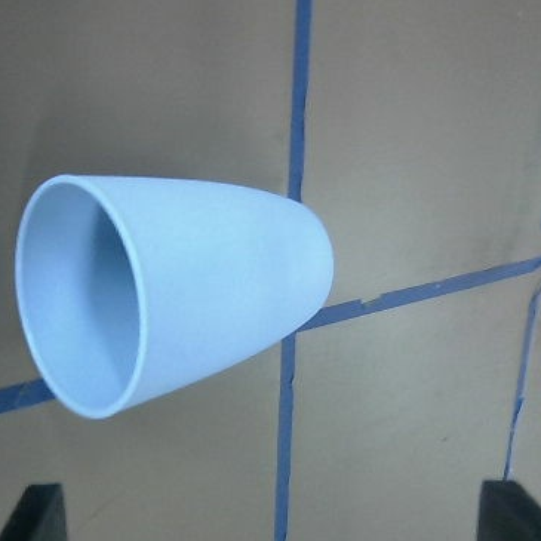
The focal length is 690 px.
Set the gripper width for the cup: how wide is it (centimeters)? Format: JSON -> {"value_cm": 7.2}
Whats the length of the cup
Answer in centimeters. Format: JSON -> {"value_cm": 12.4}
